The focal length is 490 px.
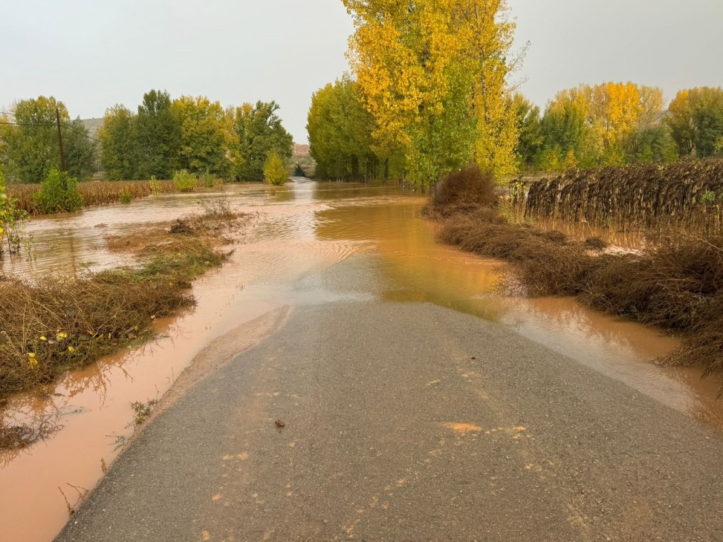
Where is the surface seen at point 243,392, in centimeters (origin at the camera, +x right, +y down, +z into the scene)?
(-113, 116, 468)

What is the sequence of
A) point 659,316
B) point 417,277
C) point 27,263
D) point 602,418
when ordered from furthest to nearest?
1. point 27,263
2. point 417,277
3. point 659,316
4. point 602,418

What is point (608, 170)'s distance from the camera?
56.9ft

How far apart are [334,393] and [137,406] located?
1861 mm

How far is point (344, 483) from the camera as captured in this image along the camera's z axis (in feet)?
10.5

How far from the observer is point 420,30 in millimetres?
22057

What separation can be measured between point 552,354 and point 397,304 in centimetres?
269

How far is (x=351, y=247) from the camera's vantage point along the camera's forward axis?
13102mm

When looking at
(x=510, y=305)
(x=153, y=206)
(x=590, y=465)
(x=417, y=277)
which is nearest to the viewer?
(x=590, y=465)

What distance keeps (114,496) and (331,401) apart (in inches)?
71.3

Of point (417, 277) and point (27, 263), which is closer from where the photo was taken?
point (417, 277)

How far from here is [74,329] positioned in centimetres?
605

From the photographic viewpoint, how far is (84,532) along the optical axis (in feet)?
9.50

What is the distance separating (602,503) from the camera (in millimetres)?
2908

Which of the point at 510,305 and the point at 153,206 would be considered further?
the point at 153,206

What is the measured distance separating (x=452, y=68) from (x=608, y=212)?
9.86m

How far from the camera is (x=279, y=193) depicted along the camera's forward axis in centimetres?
4301

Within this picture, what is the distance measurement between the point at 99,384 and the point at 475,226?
32.3 feet

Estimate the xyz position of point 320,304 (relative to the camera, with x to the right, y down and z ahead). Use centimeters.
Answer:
(-65, 53, 772)

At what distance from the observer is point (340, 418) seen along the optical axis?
4.06 metres

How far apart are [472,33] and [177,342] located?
23157 mm

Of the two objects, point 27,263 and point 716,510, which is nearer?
point 716,510

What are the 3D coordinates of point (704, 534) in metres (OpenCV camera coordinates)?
(1.80, 1.38, 2.64)
